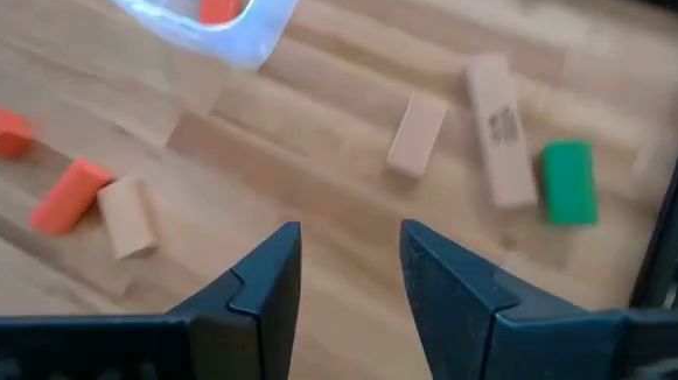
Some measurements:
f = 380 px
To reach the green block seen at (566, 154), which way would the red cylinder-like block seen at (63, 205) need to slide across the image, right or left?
right
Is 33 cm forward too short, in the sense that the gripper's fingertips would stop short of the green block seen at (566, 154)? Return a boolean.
False
